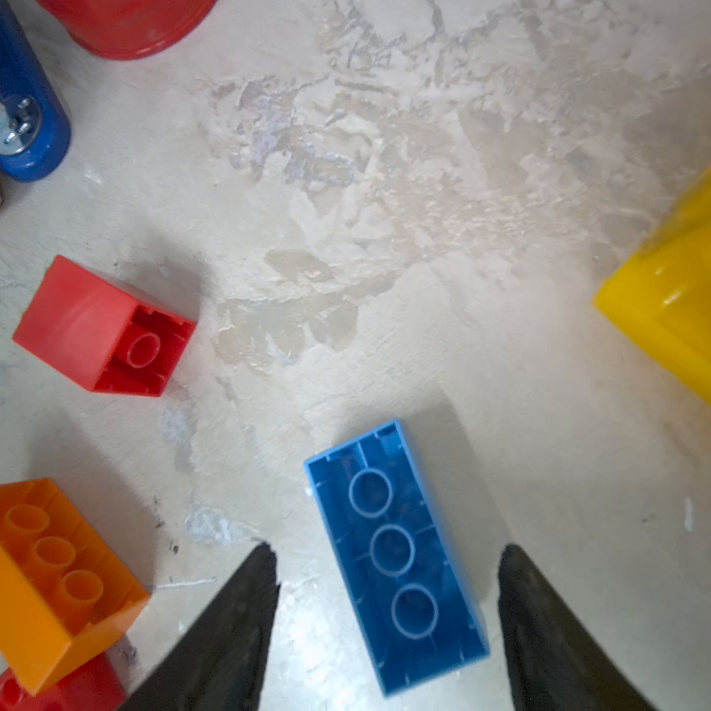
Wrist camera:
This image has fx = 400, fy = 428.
Relative to the camera, the blue brick at <394, 553> sits at a depth of 5 in.
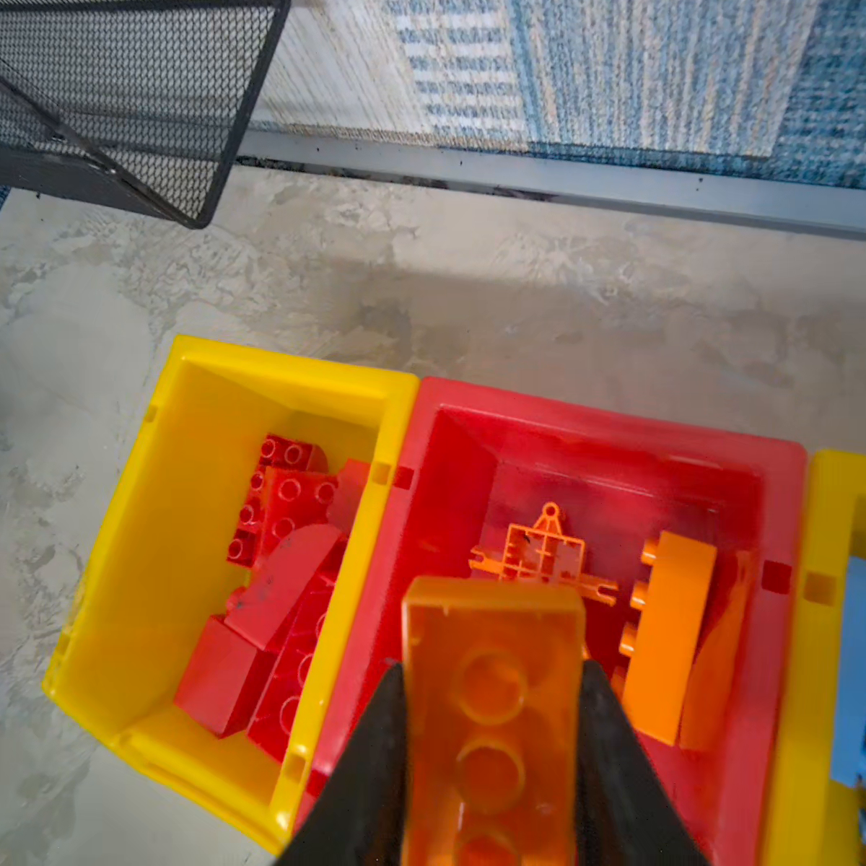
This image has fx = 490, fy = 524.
Relative to the camera, the yellow bins at <224, 375> sit at a depth of 9 in.
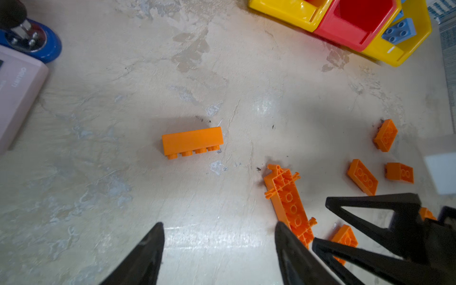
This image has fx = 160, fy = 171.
Relative to the camera, the plate at <288, 204> sits at a depth of 8 in.
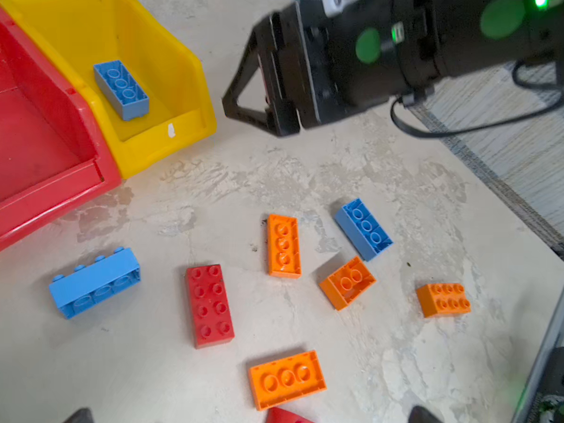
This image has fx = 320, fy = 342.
Relative to the camera, the flat orange brick at <287, 378> sits at a depth of 11 in.
